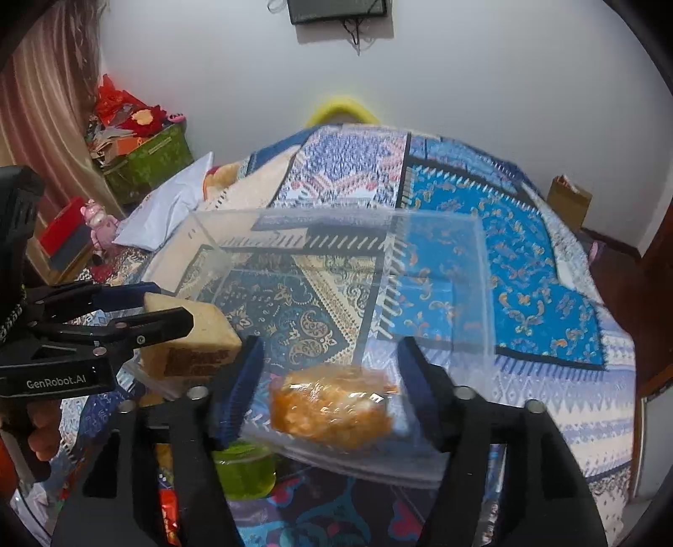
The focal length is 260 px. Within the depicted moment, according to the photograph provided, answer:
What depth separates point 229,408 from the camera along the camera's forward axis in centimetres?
6.9

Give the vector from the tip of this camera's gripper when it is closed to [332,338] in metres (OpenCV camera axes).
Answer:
(0.002, 0.011, 0.073)

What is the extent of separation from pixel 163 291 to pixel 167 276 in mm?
25

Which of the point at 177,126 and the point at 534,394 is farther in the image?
the point at 177,126

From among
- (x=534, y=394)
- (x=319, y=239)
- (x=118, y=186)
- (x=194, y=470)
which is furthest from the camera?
(x=118, y=186)

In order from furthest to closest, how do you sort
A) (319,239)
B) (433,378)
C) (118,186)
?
(118,186), (319,239), (433,378)

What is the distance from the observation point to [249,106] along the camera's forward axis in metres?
1.085

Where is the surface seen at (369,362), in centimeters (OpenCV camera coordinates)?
(3.0, 6.2, 18.3)

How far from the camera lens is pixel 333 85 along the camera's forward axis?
36.48 inches

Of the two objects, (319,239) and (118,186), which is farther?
(118,186)

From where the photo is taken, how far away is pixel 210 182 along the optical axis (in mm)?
629

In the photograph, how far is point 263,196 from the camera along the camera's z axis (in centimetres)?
35.2

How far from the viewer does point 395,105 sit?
928 millimetres

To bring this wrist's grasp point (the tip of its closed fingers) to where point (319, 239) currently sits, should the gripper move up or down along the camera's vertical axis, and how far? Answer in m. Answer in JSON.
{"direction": "up", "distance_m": 0.078}

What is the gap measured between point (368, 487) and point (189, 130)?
177.2cm

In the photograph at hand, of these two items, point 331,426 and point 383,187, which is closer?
point 331,426

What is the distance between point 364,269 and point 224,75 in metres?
1.379

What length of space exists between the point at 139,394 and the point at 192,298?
129 millimetres

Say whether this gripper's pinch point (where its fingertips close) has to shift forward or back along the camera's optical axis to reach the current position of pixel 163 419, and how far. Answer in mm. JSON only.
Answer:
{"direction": "back", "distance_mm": 69}

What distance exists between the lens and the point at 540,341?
166mm

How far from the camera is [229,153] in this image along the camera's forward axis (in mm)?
1341

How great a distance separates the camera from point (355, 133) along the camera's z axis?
0.396 m

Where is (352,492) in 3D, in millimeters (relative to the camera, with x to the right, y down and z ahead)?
(16, 140, 128)

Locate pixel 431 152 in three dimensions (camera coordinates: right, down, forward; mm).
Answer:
(163, -201, 356)

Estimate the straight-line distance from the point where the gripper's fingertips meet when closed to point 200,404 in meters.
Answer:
0.075

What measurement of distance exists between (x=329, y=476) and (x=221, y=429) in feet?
0.406

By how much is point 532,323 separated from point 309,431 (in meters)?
0.205
